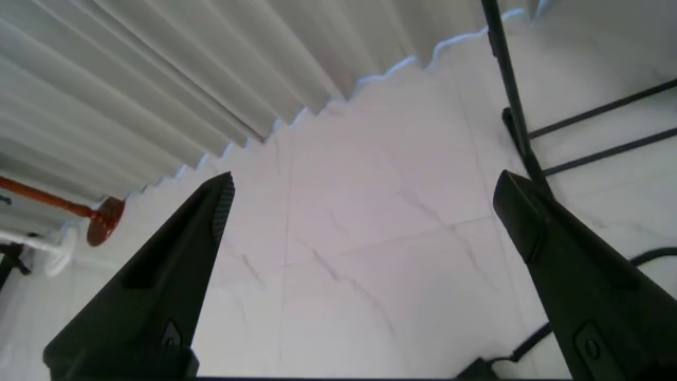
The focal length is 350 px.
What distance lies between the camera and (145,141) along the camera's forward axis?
187.9 cm

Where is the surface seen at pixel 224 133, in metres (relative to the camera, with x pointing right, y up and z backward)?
(-0.613, 0.306, -1.831)

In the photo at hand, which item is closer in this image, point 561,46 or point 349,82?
point 561,46

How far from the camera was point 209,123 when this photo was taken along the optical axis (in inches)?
69.19

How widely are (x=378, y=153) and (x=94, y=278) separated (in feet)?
6.624

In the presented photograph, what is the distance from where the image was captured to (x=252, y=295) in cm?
142.9

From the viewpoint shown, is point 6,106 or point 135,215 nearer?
point 6,106

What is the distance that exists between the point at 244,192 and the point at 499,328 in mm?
1311

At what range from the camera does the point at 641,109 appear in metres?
0.972

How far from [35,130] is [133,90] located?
0.683 m

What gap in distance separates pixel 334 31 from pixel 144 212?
1706 mm

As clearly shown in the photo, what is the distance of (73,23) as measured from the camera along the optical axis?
1.314 m

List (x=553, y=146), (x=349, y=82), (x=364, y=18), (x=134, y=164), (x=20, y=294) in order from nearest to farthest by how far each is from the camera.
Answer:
(x=553, y=146) < (x=364, y=18) < (x=349, y=82) < (x=134, y=164) < (x=20, y=294)

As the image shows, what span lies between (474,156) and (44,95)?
1.943m

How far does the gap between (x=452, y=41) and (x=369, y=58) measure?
0.361m

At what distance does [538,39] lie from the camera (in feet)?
4.118

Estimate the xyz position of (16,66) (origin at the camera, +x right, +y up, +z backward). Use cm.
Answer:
(-139.0, 53.6, -144.4)

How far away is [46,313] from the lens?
89.12 inches

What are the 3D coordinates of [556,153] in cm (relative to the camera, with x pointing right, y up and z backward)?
(67.2, 11.3, -104.7)

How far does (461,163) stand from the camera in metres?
1.202

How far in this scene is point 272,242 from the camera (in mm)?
1512

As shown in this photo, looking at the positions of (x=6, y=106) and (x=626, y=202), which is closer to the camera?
(x=626, y=202)

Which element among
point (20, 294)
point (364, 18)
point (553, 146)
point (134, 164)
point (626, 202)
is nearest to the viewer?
point (626, 202)
